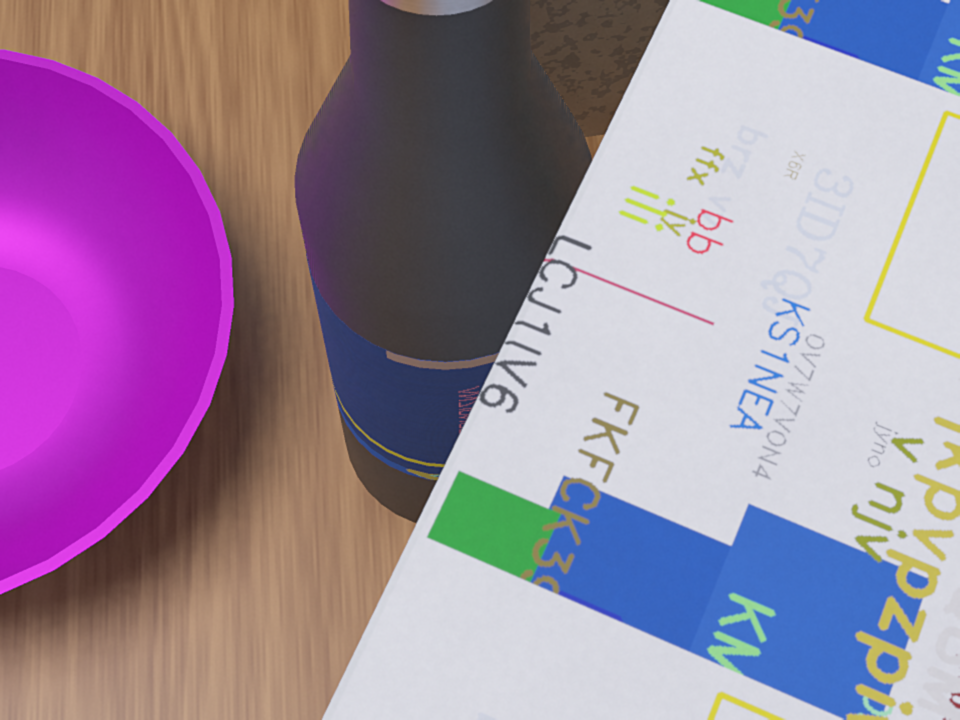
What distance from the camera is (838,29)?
166mm

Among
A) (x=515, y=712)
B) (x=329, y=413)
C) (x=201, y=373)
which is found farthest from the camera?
(x=329, y=413)

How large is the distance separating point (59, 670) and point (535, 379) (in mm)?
303

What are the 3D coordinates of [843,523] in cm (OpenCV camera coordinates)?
(3.3, 1.5, 14.5)

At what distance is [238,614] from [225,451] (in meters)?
0.046

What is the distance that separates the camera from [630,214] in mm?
157

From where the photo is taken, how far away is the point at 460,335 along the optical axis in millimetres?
317

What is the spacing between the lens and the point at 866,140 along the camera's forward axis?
161 mm

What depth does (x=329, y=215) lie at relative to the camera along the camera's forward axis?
30.4cm

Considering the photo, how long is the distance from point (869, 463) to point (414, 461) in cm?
24.7

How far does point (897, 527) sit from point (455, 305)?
6.65 inches

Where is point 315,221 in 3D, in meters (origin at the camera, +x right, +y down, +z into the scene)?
(-0.032, -0.027, 0.309)

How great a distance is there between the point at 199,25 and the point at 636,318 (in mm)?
374

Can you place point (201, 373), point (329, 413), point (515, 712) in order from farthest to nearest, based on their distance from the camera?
point (329, 413), point (201, 373), point (515, 712)

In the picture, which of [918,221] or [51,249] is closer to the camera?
[918,221]

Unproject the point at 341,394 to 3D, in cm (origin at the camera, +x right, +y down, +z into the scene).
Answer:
(-3.3, 0.8, 38.4)

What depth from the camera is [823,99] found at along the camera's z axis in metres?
0.163

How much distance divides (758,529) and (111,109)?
332 millimetres

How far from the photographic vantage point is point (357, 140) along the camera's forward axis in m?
0.286

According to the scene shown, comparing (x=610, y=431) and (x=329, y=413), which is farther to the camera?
(x=329, y=413)

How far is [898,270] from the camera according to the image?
15.5cm

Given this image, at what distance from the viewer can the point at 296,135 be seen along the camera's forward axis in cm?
48.3
